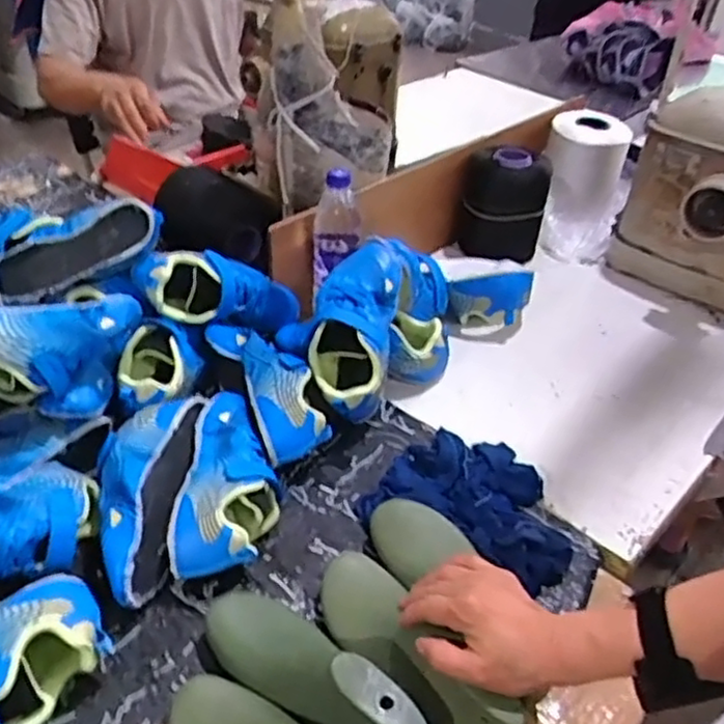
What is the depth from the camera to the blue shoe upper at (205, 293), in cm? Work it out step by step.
Opposite edges: (132, 279), (298, 301)
Real span across the view: about 21.0 cm
Span in the image = sqrt((298 - 132)^2 + (301 - 279)^2) = 167 px
Focal length: about 720 px
Depth = focal length * real span / span in the image = 720 * 21.0 / 167 = 90.5 cm
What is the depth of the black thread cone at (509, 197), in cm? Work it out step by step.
Opposite edges: (512, 145), (494, 259)
Real span across the view: about 19.5 cm
Span in the image = sqrt((512 - 494)^2 + (259 - 145)^2) = 115 px
Depth = focal length * real span / span in the image = 720 * 19.5 / 115 = 122.1 cm
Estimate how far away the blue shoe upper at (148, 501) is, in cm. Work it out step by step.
Opposite edges: (173, 400), (126, 608)
Real span across the view: about 20.5 cm
Span in the image = sqrt((173 - 126)^2 + (608 - 400)^2) = 213 px
Depth = focal length * real span / span in the image = 720 * 20.5 / 213 = 69.3 cm
